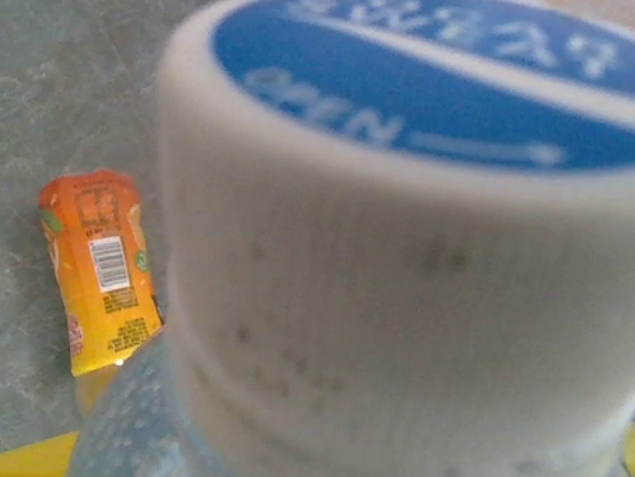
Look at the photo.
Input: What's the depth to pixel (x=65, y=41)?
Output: 44.6 centimetres, roughly.
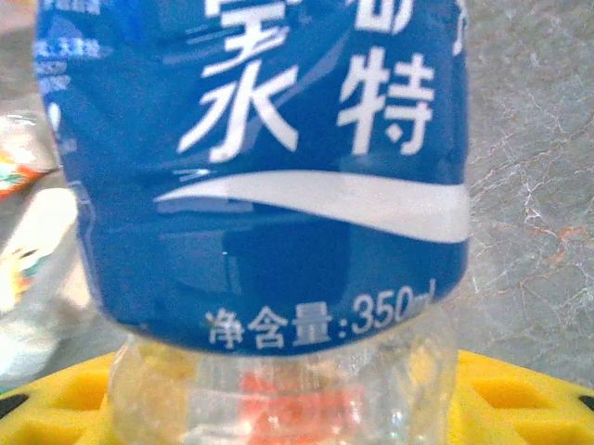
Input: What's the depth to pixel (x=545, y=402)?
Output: 6.1 centimetres, roughly.
